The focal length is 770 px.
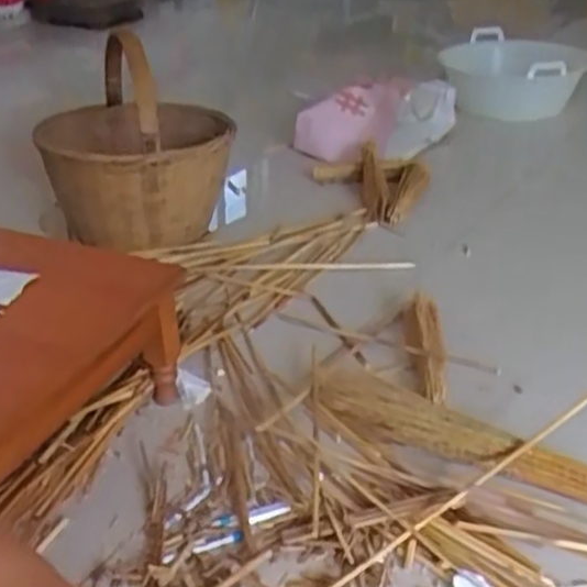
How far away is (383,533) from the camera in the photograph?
91.9 cm

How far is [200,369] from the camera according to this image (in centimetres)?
119.7

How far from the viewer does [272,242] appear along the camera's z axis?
1.43m

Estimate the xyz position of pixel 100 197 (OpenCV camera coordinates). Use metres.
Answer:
(-0.331, -0.165, 1.316)

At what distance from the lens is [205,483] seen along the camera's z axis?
1007mm

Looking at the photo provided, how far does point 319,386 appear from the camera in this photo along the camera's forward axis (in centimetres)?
110.7

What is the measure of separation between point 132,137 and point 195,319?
432 millimetres

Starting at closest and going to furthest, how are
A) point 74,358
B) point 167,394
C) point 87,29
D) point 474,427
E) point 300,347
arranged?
point 74,358 < point 474,427 < point 167,394 < point 300,347 < point 87,29

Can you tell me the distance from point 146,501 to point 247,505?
13.0cm

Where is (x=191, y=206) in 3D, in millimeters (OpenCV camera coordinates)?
(-180, -155, 1362)

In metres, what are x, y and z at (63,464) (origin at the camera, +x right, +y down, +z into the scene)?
(-0.304, 0.225, 1.006)

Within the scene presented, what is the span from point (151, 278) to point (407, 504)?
0.43m

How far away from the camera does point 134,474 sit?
40.26 inches

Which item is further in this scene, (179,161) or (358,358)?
(179,161)

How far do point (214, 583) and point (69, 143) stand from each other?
30.85 inches

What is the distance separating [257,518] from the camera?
3.105ft

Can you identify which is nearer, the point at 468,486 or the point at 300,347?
the point at 468,486

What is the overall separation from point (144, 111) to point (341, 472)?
0.67 m

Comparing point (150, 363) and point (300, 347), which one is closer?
point (150, 363)

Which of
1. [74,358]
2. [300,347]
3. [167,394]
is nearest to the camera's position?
[74,358]

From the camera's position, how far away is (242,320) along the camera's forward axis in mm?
1249

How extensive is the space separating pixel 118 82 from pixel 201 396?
0.65m

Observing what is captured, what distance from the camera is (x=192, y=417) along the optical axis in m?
1.10
